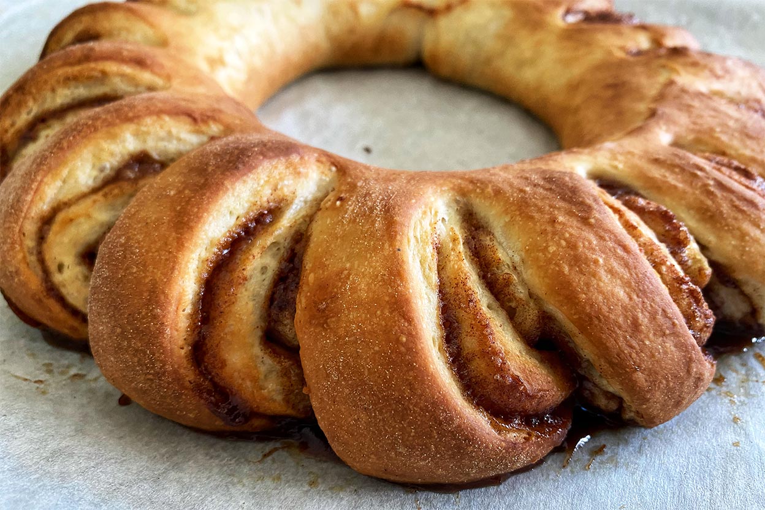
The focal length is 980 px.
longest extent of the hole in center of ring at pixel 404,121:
3.9 inches.
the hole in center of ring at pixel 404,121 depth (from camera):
13.2 inches.
